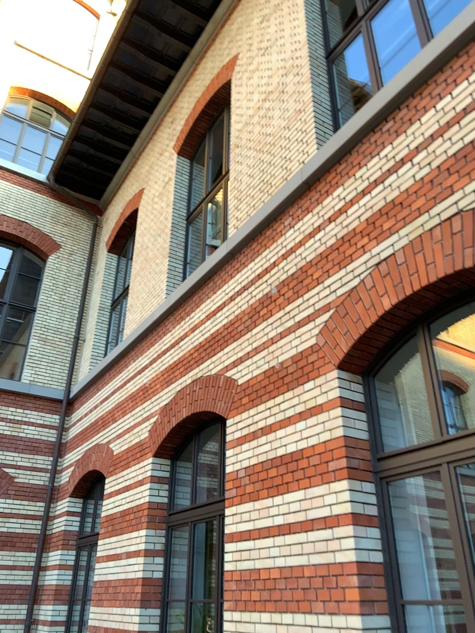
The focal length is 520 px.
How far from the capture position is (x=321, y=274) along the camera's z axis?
172 inches

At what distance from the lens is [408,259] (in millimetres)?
3580

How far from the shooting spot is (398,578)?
339 cm

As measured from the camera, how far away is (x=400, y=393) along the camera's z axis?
4082mm

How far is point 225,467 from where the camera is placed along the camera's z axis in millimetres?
4777

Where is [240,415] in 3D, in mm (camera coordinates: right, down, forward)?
(32, 971, 4824)

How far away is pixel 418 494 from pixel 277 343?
1697 millimetres

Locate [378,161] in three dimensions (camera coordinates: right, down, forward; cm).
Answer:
(111, -117, 409)

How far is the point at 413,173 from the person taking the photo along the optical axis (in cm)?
375

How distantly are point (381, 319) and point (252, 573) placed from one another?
87.2 inches

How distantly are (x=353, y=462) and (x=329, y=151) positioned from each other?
8.59 feet

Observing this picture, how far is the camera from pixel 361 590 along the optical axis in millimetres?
3199

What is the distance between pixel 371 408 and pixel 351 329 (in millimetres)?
584

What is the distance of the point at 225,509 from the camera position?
460 cm

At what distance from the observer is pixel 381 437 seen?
12.5 ft

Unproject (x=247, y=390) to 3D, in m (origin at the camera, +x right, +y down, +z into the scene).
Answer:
(0.10, 0.75, 4.86)

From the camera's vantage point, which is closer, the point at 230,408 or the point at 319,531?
the point at 319,531

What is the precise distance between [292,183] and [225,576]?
351cm

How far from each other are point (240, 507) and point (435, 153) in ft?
10.4
